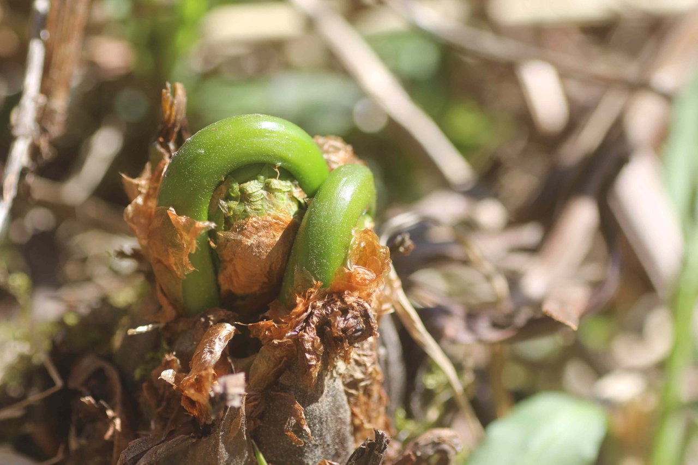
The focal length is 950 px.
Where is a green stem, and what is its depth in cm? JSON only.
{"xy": [216, 166], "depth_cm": 16.3}
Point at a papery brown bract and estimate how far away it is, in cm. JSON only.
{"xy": [173, 249], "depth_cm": 16.7}
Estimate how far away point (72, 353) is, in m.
0.205
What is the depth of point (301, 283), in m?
0.164
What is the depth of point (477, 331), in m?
0.214
